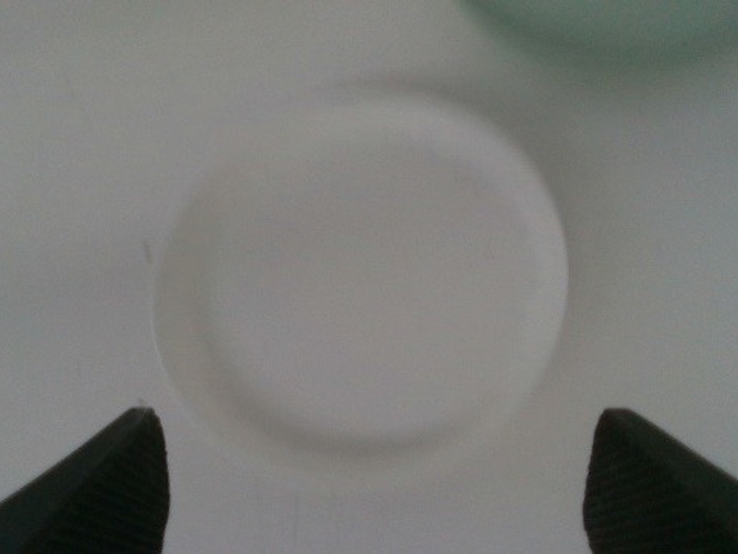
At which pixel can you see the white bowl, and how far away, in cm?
(362,285), 31.9 cm

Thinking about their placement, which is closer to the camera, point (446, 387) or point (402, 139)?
point (446, 387)

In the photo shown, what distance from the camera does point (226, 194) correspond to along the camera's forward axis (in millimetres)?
344

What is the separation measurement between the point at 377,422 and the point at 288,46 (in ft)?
0.664

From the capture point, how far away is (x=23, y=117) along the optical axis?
0.378 meters

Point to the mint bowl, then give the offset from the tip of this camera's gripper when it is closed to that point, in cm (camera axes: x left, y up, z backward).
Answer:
[615,23], offset (-11.6, 15.3, -22.1)

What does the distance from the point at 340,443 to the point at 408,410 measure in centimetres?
3.3

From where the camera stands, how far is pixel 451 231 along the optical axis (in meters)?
0.320

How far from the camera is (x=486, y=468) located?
11.42 inches

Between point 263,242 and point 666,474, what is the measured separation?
0.850 ft

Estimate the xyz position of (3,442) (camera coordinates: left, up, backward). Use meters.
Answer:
(0.175, -0.079, -0.324)

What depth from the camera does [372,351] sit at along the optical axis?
0.309 m

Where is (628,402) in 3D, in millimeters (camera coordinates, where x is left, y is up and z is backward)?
(-105, -51, -289)

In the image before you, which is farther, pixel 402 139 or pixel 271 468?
pixel 402 139

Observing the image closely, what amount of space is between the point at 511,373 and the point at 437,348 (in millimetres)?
32

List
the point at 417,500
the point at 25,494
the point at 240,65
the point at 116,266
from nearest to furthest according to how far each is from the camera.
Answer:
the point at 25,494
the point at 417,500
the point at 116,266
the point at 240,65

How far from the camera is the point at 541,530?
0.921 feet

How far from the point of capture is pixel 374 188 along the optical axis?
0.333 meters

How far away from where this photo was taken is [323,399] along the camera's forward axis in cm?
30.7
